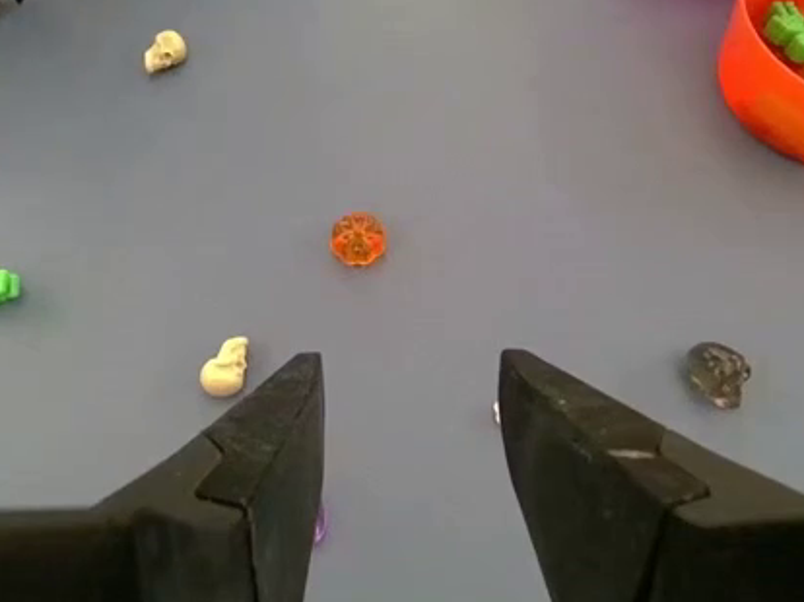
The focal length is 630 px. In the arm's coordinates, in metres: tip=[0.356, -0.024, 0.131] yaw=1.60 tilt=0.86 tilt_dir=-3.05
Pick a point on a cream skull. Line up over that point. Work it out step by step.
Cream skull: pixel (228, 364)
Where the gripper would land: (404, 512)
Error right in the picture ≈ -0.065 m
Error up in the picture ≈ 0.052 m
Picture right, in the arm's axes = (cos(yaw), sin(yaw)) = (cos(1.60), sin(1.60)) = (-0.029, 1.000)
Picture up, in the arm's axes = (-sin(yaw), cos(yaw)) = (-1.000, -0.029)
Move = error right * picture right + error up * picture up = -0.065 * (-0.029, 1.000) + 0.052 * (-1.000, -0.029) = (-0.050, -0.067) m
Goal = tip + move = (0.356, -0.024) + (-0.050, -0.067) = (0.306, -0.091) m
Distance to move = sqrt((-0.050)^2 + (-0.067)^2) = 0.084 m
Lined up before the move (within 0.02 m)? 0.084 >= 0.02, so no
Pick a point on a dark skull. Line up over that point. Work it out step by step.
Dark skull: pixel (717, 373)
Where the gripper would land: (404, 512)
Error right in the picture ≈ 0.115 m
Error up in the picture ≈ 0.045 m
Picture right, in the arm's axes = (cos(yaw), sin(yaw)) = (cos(1.60), sin(1.60)) = (-0.029, 1.000)
Picture up, in the arm's axes = (-sin(yaw), cos(yaw)) = (-1.000, -0.029)
Move = error right * picture right + error up * picture up = 0.115 * (-0.029, 1.000) + 0.045 * (-1.000, -0.029) = (-0.048, 0.114) m
Goal = tip + move = (0.356, -0.024) + (-0.048, 0.114) = (0.308, 0.090) m
Distance to move = sqrt((-0.048)^2 + 0.114^2) = 0.124 m
Lined up before the move (within 0.02 m)? 0.124 >= 0.02, so no
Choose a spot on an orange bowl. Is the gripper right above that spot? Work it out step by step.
Orange bowl: pixel (758, 94)
Where the gripper would land: (404, 512)
Error right in the picture ≈ 0.156 m
Error up in the picture ≈ 0.163 m
Picture right, in the arm's axes = (cos(yaw), sin(yaw)) = (cos(1.60), sin(1.60)) = (-0.029, 1.000)
Picture up, in the arm's axes = (-sin(yaw), cos(yaw)) = (-1.000, -0.029)
Move = error right * picture right + error up * picture up = 0.156 * (-0.029, 1.000) + 0.163 * (-1.000, -0.029) = (-0.168, 0.151) m
Goal = tip + move = (0.356, -0.024) + (-0.168, 0.151) = (0.188, 0.127) m
Distance to move = sqrt((-0.168)^2 + 0.151^2) = 0.226 m
Lined up (within 0.02 m)? 0.226 >= 0.02, so no
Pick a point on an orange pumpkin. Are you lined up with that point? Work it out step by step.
Orange pumpkin: pixel (360, 239)
Where the gripper would land: (404, 512)
Error right in the picture ≈ -0.015 m
Error up in the picture ≈ 0.106 m
Picture right, in the arm's axes = (cos(yaw), sin(yaw)) = (cos(1.60), sin(1.60)) = (-0.029, 1.000)
Picture up, in the arm's axes = (-sin(yaw), cos(yaw)) = (-1.000, -0.029)
Move = error right * picture right + error up * picture up = -0.015 * (-0.029, 1.000) + 0.106 * (-1.000, -0.029) = (-0.106, -0.018) m
Goal = tip + move = (0.356, -0.024) + (-0.106, -0.018) = (0.250, -0.042) m
Distance to move = sqrt((-0.106)^2 + (-0.018)^2) = 0.108 m
Lined up (within 0.02 m)? 0.108 >= 0.02, so no
